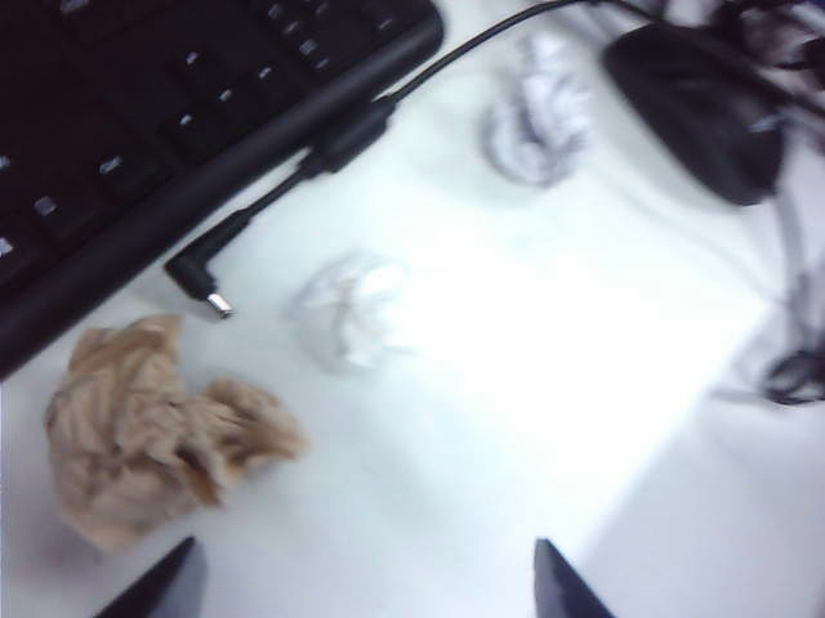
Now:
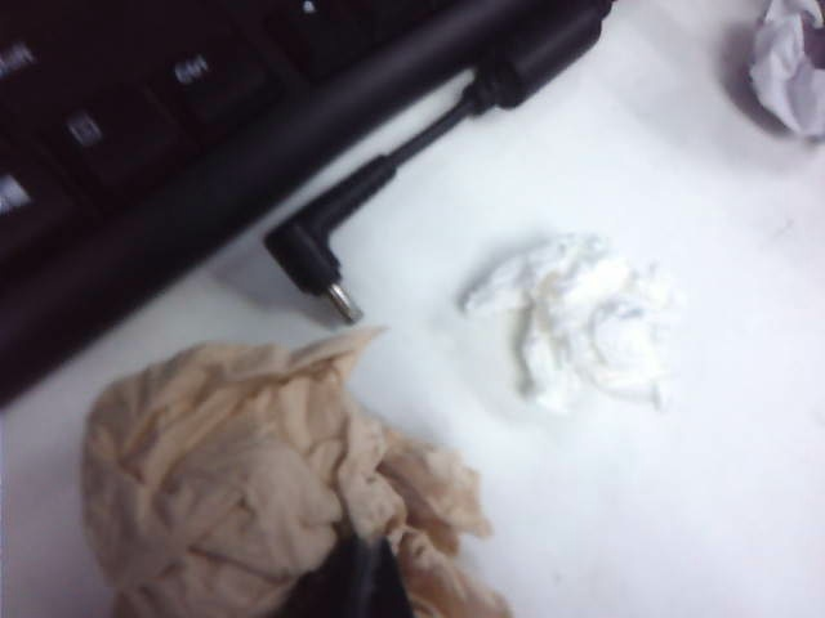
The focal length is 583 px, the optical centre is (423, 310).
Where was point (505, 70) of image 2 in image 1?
[322, 151]
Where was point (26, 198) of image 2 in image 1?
[11, 249]
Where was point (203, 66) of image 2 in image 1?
[118, 161]
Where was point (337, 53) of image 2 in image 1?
[206, 148]
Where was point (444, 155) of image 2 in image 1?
[288, 206]
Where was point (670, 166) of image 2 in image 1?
[444, 206]
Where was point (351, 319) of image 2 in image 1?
[225, 316]
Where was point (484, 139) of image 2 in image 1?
[315, 194]
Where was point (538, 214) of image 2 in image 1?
[353, 242]
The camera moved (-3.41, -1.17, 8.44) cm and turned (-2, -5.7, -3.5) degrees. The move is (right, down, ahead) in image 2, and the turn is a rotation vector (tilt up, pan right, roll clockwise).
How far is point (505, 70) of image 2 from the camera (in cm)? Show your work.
Same point in image 1: (322, 151)
Lens distortion: small
With the camera's turn undone = (322, 151) rotated by (2, 5.7, 3.5) degrees = (391, 127)
Shift in x = 391 - 505 = -114 px
Pixels from centre = 391 - 423 = -32 px
Depth = (focal length * move right - pixels from centre * move ahead) / shift = (583 * (-3.41) - (-32) * 8.44) / (-114) = (-1988.03 - (-270.08)) / (-114) = -1717.95 / (-114) = 15.1 cm
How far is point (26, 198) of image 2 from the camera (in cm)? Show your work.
Same point in image 1: (11, 249)
Lens distortion: small
With the camera's turn undone = (11, 249) rotated by (2, 5.7, 3.5) degrees = (95, 211)
Shift in x = 95 - 26 = 69 px
Pixels from centre = 95 - 423 = -328 px
Depth = (focal length * move right - pixels from centre * move ahead) / shift = (583 * (-3.41) - (-328) * 8.44) / 69 = (-1988.03 - (-2768.32)) / 69 = 780.29 / 69 = 11.3 cm
